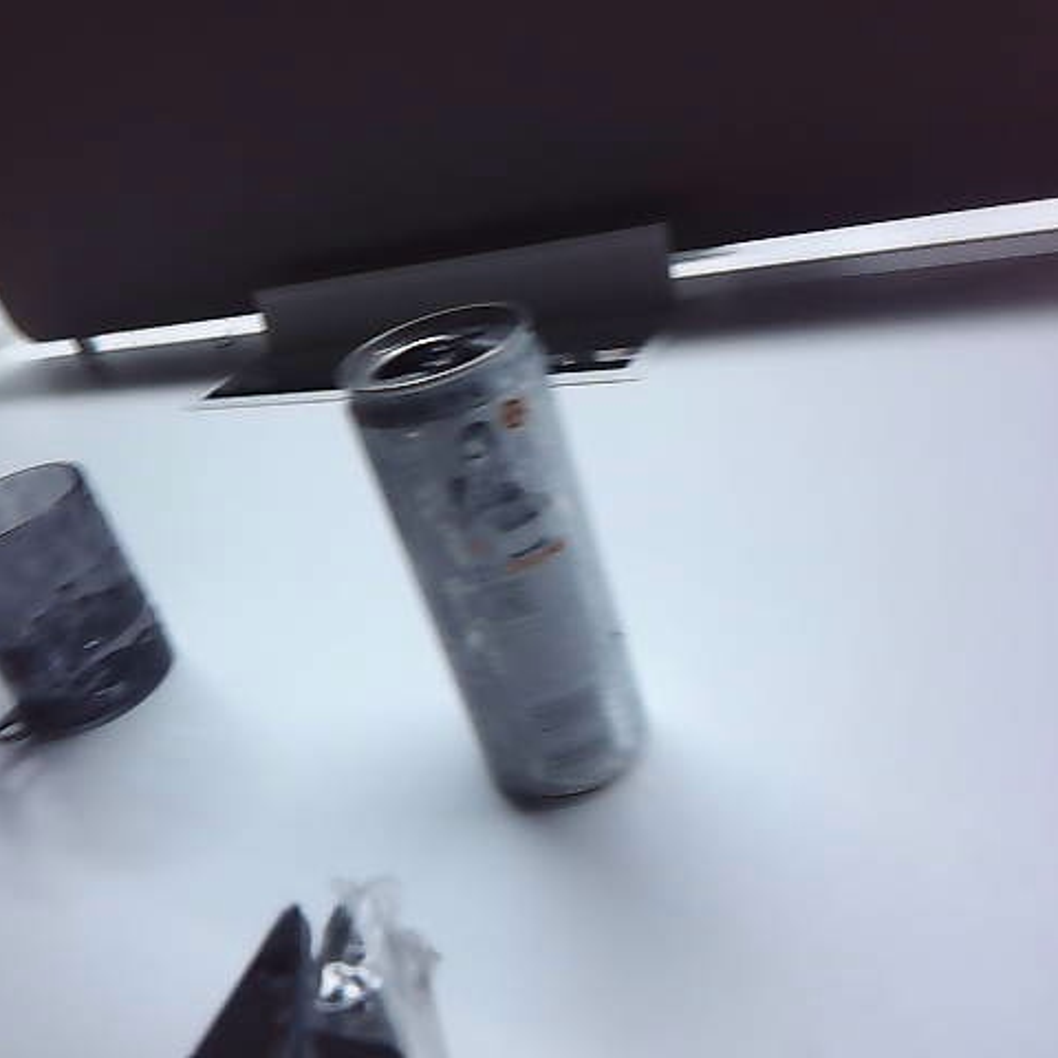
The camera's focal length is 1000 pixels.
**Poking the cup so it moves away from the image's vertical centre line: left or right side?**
Right.

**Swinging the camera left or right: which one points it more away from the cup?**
Right.

